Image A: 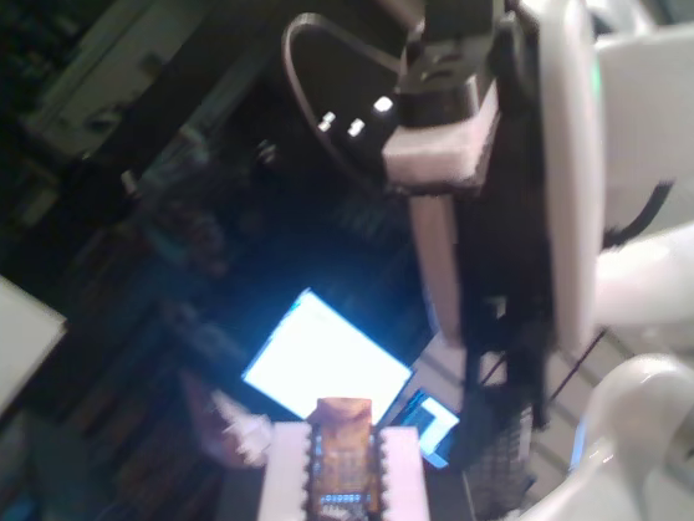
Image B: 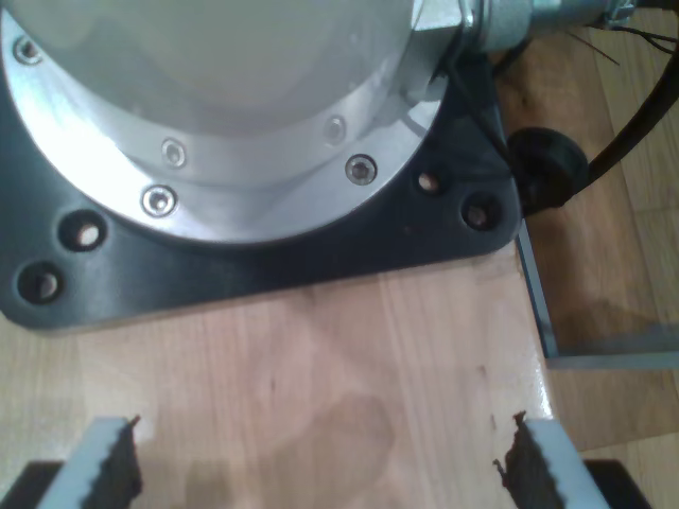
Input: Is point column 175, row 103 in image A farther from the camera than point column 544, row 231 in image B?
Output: yes
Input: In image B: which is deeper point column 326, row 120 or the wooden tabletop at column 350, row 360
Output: the wooden tabletop at column 350, row 360
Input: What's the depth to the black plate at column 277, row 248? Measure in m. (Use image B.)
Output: 0.17 m
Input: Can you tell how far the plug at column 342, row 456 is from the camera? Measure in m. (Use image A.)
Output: 0.12 m
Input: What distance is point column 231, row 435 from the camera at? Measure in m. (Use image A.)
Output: 1.58 m
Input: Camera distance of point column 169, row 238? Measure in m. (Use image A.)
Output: 2.37 m
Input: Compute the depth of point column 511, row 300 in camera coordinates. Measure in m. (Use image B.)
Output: 0.19 m
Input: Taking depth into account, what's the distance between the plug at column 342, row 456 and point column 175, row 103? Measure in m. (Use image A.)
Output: 2.29 m
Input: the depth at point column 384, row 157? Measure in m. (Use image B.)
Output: 0.17 m
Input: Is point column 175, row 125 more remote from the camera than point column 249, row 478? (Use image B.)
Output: no
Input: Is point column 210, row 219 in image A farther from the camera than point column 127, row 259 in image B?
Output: yes
